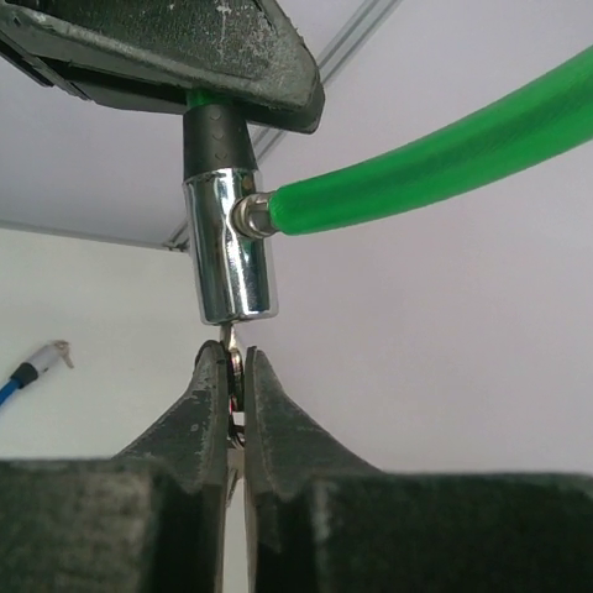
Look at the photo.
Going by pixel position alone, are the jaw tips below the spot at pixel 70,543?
No.
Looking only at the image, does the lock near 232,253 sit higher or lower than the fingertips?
The lock near 232,253 is higher in the image.
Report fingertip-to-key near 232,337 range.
11 mm in a straight line.
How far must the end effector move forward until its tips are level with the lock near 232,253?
Looks like 13 mm.
